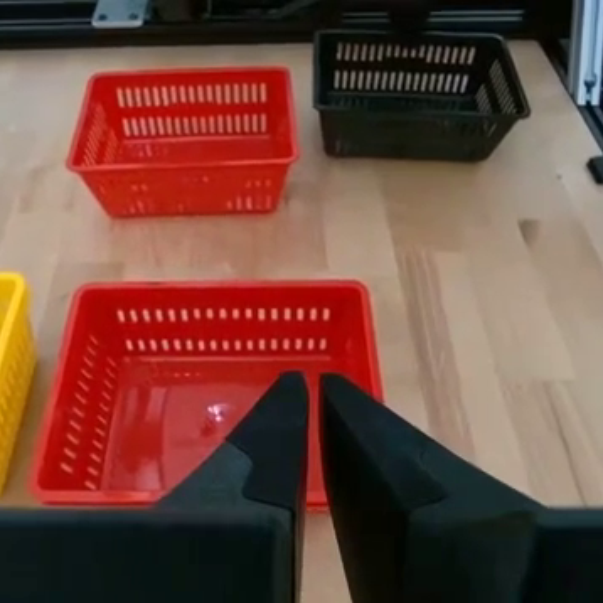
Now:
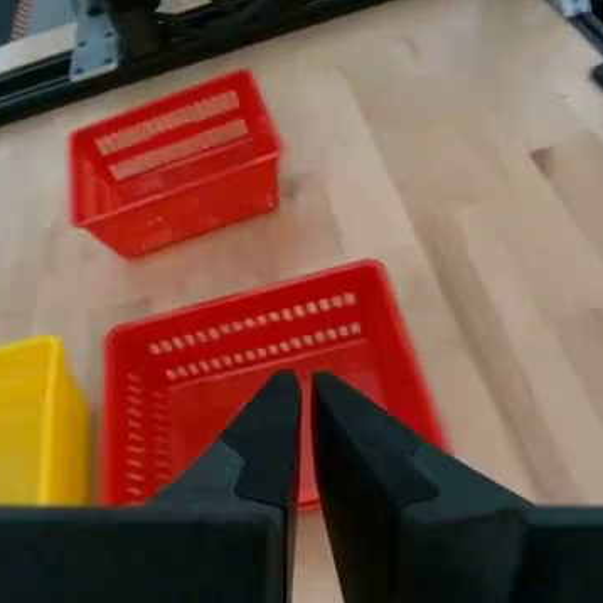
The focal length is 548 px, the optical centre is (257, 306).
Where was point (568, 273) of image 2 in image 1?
[529, 341]
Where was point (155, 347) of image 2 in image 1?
[122, 315]
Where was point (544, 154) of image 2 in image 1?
[531, 225]
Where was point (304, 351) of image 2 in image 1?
[267, 354]
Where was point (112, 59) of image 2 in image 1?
[137, 16]
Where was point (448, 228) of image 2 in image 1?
[429, 270]
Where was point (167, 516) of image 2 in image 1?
on the gripper
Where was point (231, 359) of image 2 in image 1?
[193, 345]
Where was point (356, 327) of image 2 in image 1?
[323, 343]
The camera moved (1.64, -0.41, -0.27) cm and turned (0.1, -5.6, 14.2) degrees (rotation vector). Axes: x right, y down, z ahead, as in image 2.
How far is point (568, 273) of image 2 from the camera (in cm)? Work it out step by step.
In image 1: (529, 341)
Lens distortion: small
Corrected for the turn = (529, 341) rotated by (-0.1, 5.6, -14.2) degrees = (599, 265)
Shift in x = 599 - 568 = 31 px
Pixels from centre = 599 - 257 = 342 px
Depth = (focal length × move right - pixels from centre × move ahead) / shift = (548 × 1.64 - 342 × (-0.27)) / 31 = (898.72 - (-92.34)) / 31 = 991.06 / 31 = 32.0 cm
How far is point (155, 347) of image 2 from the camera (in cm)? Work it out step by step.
In image 1: (122, 315)
Lens distortion: small
Corrected for the turn = (122, 315) rotated by (-0.1, 5.6, -14.2) degrees = (183, 341)
Shift in x = 183 - 155 = 28 px
Pixels from centre = 183 - 257 = -74 px
Depth = (focal length × move right - pixels from centre × move ahead) / shift = (548 × 1.64 - (-74) × (-0.27)) / 28 = (898.72 - 19.98) / 28 = 878.74 / 28 = 31.4 cm
